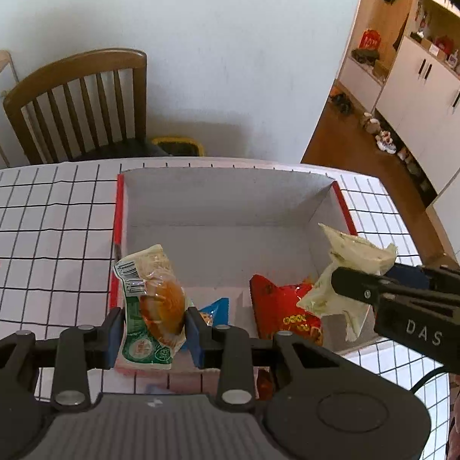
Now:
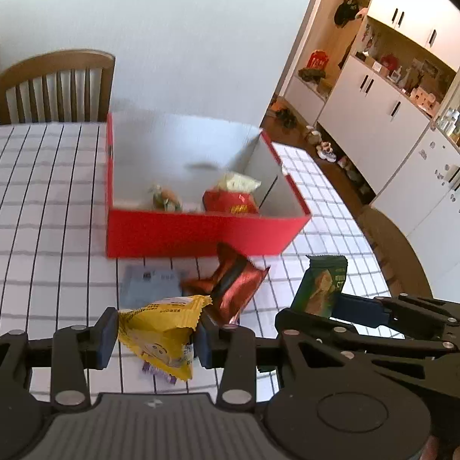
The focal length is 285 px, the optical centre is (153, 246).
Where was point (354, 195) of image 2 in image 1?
[414, 191]
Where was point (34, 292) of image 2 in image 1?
hidden
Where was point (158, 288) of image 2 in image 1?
hidden
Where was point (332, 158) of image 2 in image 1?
[392, 150]
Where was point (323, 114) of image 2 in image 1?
[380, 100]
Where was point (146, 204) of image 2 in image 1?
hidden
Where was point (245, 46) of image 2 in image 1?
[297, 32]
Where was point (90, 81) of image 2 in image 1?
[120, 83]
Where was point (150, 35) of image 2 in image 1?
[185, 24]
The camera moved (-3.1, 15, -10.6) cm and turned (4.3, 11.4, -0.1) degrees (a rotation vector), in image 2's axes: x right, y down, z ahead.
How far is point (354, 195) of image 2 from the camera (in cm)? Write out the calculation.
Match in image 1: (414, 191)
Lens distortion: too large to triangulate
Depth ≈ 193.6 cm
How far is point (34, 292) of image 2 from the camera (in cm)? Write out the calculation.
Match in image 1: hidden, so can't triangulate
Depth ≈ 34.2 cm
